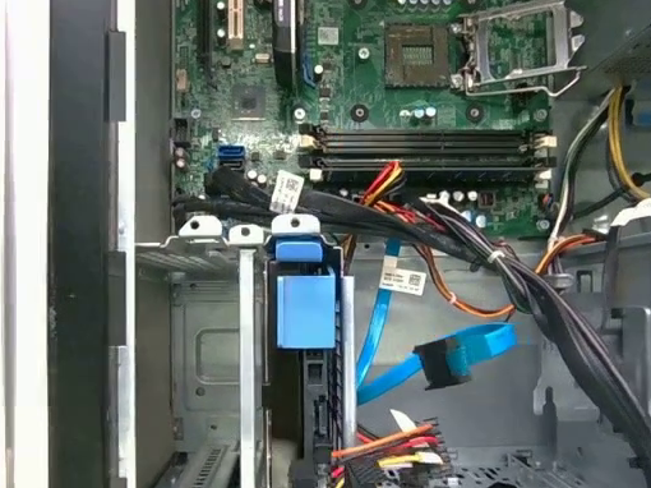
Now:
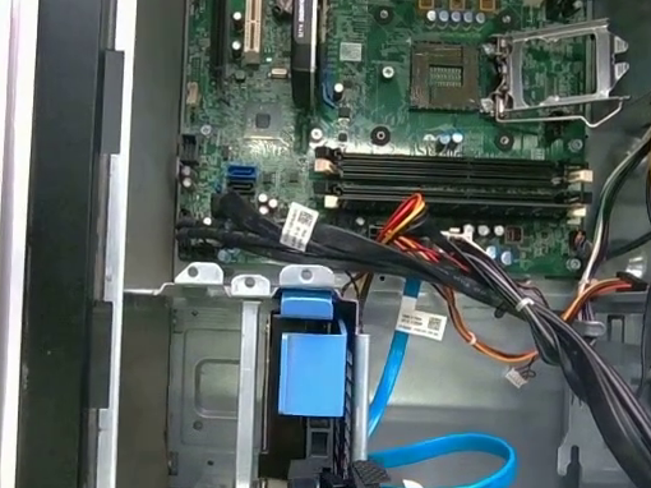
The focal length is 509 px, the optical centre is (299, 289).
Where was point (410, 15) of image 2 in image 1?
[382, 0]
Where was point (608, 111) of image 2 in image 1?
[568, 81]
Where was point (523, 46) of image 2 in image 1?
[489, 25]
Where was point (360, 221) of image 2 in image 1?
[343, 192]
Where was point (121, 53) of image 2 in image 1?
[123, 33]
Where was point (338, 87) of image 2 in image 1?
[318, 69]
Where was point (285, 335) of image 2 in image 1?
[280, 277]
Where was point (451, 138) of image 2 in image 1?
[425, 112]
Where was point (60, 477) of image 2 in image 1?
[87, 406]
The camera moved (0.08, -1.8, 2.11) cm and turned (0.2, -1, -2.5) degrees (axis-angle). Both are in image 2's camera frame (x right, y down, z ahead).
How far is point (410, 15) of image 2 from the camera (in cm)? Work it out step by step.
Same point in image 1: (382, 0)
Lens distortion: small
Without the rotation = (382, 0) rotated by (-0.2, 1, 2.5) degrees = (403, 6)
Disparity in y = 6 − 15 = -9 px, too small to triangulate
Depth by eye ≈ 30.7 cm
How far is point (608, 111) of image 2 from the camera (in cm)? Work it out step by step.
Same point in image 1: (568, 81)
Lens distortion: small
Without the rotation = (568, 81) rotated by (-0.2, 1, 2.5) degrees = (588, 93)
Disparity in x = 588 − 608 = -20 px
Pixels from centre = 588 − 299 = 289 px
Depth = (focal length × move right − pixels from centre × move ahead) / disparity = (509 × 0.08 − 289 × 2.11) / (-20) = (40.72 − 609.79) / (-20) = -569.07 / (-20) = 28.5 cm
